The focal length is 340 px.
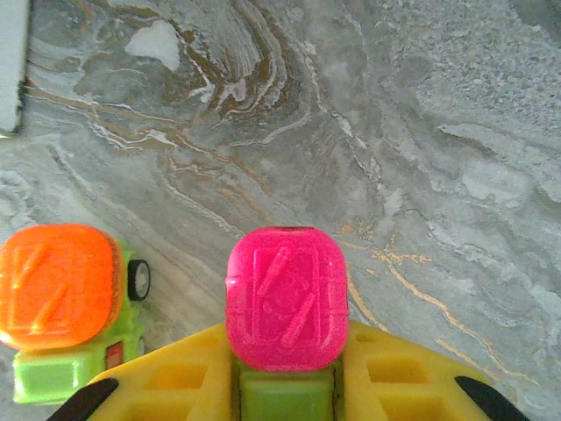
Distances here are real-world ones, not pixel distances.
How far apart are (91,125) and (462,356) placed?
149 mm

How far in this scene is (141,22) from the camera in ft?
0.425

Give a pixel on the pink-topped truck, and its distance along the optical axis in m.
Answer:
(282, 296), 0.067 m

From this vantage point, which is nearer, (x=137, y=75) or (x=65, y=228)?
(x=65, y=228)

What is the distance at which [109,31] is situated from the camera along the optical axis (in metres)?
0.129

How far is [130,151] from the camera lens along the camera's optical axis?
0.121 metres

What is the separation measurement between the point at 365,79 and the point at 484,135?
47 mm

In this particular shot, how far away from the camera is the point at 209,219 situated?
117mm

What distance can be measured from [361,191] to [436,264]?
0.115 feet

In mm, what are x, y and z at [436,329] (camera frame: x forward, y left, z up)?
(111, -51, -39)

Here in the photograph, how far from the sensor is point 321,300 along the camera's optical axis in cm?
6.7

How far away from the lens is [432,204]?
0.387ft

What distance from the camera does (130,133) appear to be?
0.400 feet

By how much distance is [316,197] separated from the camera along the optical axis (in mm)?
118

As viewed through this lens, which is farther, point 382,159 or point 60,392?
point 382,159

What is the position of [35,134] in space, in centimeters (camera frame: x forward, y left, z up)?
(12.2, 8.8, 2.7)

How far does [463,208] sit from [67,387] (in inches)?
5.00
